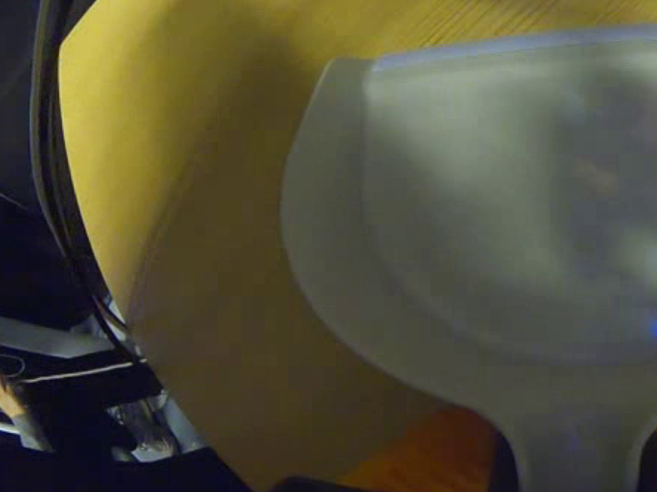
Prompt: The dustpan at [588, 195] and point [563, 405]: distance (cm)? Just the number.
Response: 8.1

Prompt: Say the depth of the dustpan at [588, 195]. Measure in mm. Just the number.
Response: 140

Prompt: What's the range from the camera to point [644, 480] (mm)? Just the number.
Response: 76

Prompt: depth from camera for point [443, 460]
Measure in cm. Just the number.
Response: 10.5

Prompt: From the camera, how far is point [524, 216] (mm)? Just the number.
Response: 153

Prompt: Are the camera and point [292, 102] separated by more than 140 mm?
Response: Yes

